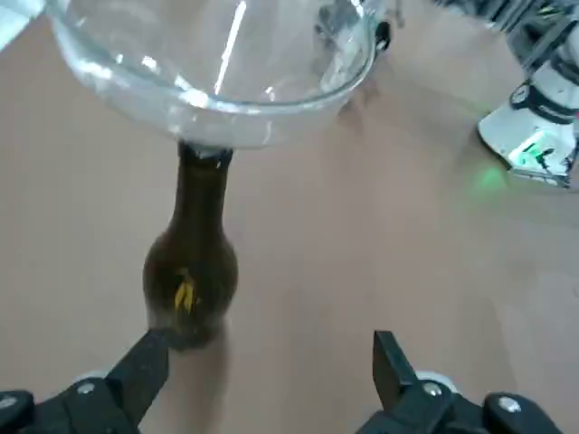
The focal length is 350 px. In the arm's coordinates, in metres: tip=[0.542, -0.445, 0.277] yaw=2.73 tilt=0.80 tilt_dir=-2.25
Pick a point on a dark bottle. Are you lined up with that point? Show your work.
Dark bottle: pixel (190, 273)
Going straight down, the gripper lands at: (219, 418)
Gap right in the picture: about -0.046 m
Gap up in the picture: about 0.071 m
Picture right, in the arm's axes = (cos(yaw), sin(yaw)) = (cos(2.73), sin(2.73)) = (-0.916, 0.400)
Picture up, in the arm's axes = (-sin(yaw), cos(yaw)) = (-0.400, -0.916)
Move = gap right * picture right + gap up * picture up = -0.046 * (-0.916, 0.400) + 0.071 * (-0.400, -0.916) = (0.014, -0.083) m
New position = tip + move = (0.542, -0.445) + (0.014, -0.083) = (0.556, -0.528) m
Length of the move = sqrt(0.014^2 + (-0.083)^2) = 0.084 m
Lined up (within 0.02 m)? 0.084 >= 0.02, so no
